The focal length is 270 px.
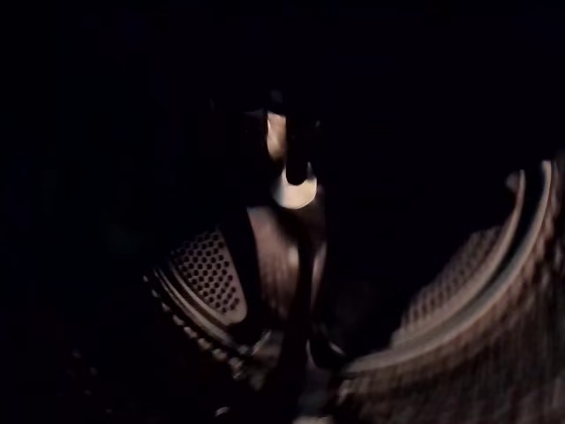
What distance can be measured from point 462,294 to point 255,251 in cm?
6.1

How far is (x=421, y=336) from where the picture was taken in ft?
0.223

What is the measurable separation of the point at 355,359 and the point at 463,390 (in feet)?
0.080

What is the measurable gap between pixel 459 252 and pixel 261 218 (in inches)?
2.37

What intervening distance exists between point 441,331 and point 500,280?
0.065 ft

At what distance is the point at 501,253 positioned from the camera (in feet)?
0.228

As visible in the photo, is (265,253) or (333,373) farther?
(265,253)

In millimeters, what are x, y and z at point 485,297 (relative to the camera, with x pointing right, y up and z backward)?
(50, -20, -67)

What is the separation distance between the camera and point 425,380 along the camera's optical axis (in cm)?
6.1

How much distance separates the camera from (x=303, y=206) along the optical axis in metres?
0.093

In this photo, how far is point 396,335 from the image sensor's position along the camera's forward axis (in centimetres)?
7.0

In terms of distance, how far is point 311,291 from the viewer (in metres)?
0.083

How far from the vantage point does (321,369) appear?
7.0cm

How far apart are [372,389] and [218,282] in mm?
55

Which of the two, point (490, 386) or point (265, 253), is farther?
point (265, 253)

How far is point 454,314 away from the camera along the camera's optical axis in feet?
0.224

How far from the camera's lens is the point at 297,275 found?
86 millimetres

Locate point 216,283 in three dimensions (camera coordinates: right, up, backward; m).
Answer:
(-0.025, -0.022, -0.091)

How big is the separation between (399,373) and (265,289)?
0.044m

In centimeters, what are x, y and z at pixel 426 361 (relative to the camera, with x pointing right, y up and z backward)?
(3.3, -3.4, -6.4)

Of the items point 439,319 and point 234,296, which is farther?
point 234,296
